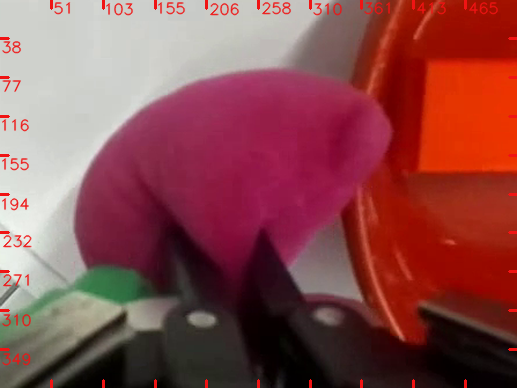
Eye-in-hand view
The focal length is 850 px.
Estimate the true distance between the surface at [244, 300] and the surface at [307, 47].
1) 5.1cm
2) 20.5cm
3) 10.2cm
3)
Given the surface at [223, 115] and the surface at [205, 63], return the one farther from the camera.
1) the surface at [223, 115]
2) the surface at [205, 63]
2)
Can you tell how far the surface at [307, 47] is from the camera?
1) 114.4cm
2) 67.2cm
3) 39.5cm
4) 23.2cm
4)
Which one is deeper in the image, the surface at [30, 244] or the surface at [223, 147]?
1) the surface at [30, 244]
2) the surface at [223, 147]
1)
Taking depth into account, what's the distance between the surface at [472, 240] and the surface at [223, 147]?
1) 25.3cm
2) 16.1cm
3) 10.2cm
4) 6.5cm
3)
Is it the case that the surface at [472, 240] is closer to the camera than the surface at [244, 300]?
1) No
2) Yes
1)
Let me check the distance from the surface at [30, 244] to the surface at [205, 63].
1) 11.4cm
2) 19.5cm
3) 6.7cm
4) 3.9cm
3)
